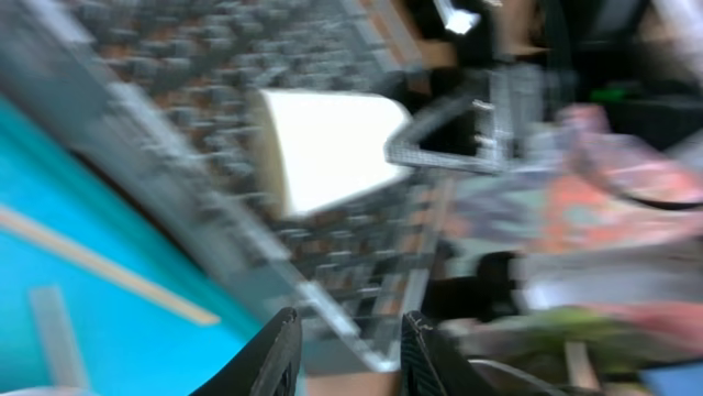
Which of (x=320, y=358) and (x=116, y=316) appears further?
(x=320, y=358)

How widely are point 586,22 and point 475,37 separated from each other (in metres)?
0.08

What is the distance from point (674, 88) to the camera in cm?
24.2

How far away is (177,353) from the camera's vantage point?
286mm

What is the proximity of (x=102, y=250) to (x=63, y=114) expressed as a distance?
10.1 cm

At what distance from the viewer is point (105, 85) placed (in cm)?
21.6

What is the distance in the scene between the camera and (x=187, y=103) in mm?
350

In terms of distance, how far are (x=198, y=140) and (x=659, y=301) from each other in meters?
0.53

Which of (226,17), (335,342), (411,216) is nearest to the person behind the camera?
(335,342)

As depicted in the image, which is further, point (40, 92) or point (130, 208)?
point (130, 208)

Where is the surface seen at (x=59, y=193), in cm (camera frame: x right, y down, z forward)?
(-21.6, -0.4, 26.0)

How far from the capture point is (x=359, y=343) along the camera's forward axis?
0.31 m

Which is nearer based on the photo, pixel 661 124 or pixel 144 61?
pixel 661 124

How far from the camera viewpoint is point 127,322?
268mm

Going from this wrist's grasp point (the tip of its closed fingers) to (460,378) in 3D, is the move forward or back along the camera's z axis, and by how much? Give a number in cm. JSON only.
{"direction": "back", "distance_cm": 3.5}

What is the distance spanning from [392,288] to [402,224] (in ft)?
0.39

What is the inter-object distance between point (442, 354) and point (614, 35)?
28.5cm

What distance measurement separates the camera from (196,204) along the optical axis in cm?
27.2

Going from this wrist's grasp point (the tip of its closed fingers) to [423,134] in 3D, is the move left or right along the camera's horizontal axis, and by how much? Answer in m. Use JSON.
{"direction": "right", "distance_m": 0.043}

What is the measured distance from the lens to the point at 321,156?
0.19 metres

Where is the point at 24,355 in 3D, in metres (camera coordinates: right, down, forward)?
(-0.206, 0.098, 0.223)

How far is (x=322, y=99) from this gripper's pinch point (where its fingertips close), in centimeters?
14.0

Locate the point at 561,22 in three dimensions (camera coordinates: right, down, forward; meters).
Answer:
(0.145, -0.123, 0.245)

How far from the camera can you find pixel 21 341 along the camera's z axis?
22.3 cm

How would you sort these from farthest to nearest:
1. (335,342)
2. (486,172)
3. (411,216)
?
(411,216), (335,342), (486,172)

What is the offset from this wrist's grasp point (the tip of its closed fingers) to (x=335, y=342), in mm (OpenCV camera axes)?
(-14, 94, 222)

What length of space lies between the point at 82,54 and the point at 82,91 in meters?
0.03
